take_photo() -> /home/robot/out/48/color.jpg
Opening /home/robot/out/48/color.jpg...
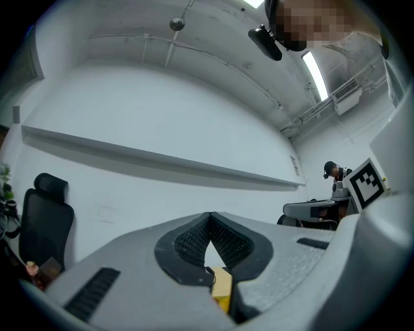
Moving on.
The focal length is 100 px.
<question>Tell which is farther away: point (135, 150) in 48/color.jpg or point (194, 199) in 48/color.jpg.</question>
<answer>point (194, 199) in 48/color.jpg</answer>
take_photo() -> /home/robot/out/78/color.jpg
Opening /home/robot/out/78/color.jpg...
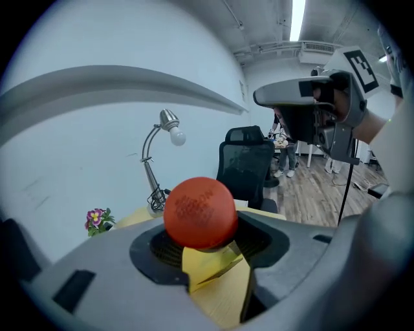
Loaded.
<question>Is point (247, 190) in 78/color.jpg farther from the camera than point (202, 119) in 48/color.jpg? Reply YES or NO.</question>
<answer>NO</answer>
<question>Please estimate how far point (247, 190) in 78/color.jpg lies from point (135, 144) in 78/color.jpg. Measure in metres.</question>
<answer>around 0.926 m</answer>
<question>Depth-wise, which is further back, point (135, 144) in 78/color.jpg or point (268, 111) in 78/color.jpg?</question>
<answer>point (268, 111) in 78/color.jpg</answer>
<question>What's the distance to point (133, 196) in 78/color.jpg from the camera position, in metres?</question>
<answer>around 0.558 m</answer>
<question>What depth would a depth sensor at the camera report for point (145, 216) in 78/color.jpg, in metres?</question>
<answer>around 0.392 m</answer>
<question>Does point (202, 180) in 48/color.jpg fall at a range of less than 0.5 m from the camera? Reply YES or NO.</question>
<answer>NO</answer>
